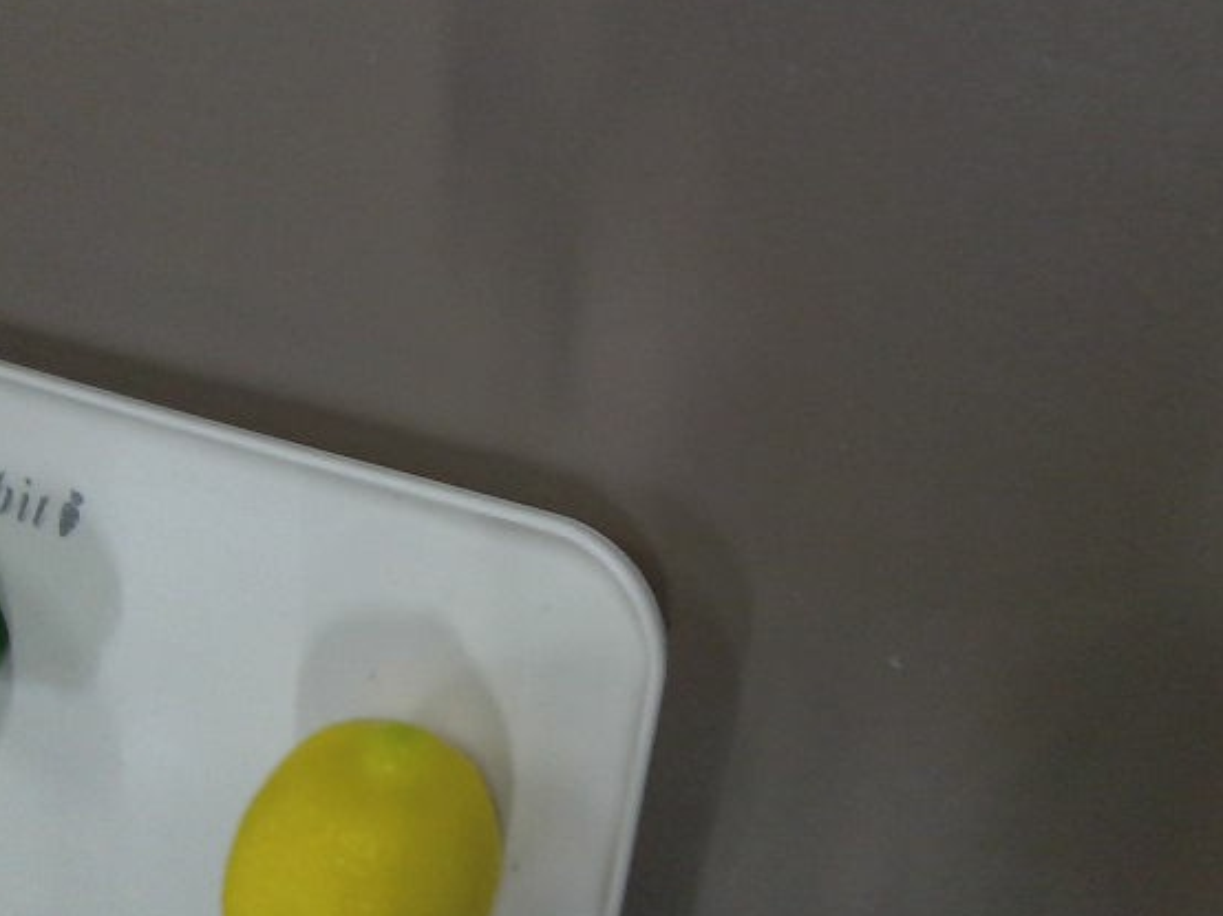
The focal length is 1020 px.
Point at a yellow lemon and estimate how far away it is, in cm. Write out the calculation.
Position in the image: (369, 831)
Edge pixels: (241, 822), (497, 822)
Apparent span = 497 - 241 = 256 px
Actual span ≈ 6.0 cm
Distance = focal length * actual span / apparent span = 1020 * 6.0 / 256 = 23.9 cm
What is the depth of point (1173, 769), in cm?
22.4
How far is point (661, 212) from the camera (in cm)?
24.0
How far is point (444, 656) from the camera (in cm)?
27.5
